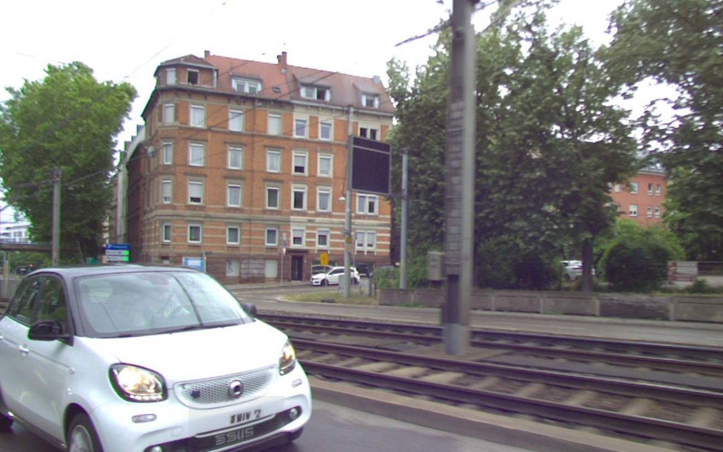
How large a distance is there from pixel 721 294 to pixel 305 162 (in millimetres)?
39995

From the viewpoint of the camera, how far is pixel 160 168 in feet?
165

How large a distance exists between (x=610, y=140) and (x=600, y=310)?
895 cm

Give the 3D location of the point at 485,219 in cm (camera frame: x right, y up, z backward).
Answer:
(556, 26, -2436)

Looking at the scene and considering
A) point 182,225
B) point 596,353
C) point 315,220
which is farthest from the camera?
point 315,220

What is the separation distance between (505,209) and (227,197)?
106 feet

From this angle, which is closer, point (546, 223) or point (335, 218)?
point (546, 223)

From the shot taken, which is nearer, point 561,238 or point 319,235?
point 561,238

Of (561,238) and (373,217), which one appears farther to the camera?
(373,217)

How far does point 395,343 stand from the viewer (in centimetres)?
1030

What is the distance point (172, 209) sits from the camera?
49.6 meters

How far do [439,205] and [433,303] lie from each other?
16.3 feet

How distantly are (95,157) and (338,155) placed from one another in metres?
23.2

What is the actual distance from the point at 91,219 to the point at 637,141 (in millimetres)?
53385

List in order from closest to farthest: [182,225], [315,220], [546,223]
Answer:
[546,223] → [182,225] → [315,220]

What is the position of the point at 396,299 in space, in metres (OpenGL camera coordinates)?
(1.62, -3.28, -25.09)

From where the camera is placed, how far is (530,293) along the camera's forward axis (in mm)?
20151

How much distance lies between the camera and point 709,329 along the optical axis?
49.0 ft

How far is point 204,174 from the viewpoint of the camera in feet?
165

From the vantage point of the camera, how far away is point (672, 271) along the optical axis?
22.6m

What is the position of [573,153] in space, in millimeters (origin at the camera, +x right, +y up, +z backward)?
(7804, 2602, -19923)

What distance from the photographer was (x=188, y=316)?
550 cm

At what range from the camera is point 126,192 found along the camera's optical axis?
8155 cm
